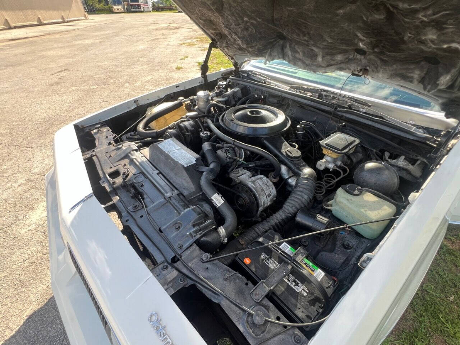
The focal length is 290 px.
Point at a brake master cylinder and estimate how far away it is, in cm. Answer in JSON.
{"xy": [336, 149], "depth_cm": 114.6}
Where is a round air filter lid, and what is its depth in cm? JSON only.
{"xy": [255, 120], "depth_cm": 131.2}
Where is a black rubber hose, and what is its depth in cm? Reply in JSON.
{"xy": [218, 202], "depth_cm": 105.0}
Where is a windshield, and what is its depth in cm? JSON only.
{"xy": [349, 84], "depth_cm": 154.6}
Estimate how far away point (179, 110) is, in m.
1.75
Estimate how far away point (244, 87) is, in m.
1.79
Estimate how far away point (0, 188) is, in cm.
198.7
